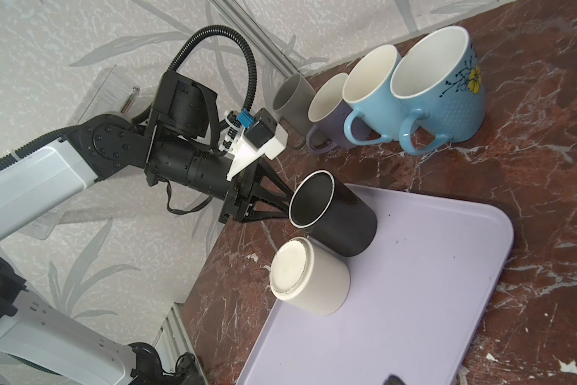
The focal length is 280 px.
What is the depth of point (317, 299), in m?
0.357
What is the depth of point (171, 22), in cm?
67.8
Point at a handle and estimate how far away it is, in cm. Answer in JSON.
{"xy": [355, 114], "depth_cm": 38.0}
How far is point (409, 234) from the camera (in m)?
0.349
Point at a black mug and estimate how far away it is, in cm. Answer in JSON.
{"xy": [328, 212], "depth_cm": 33.8}
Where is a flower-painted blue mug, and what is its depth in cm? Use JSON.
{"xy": [449, 105], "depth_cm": 29.6}
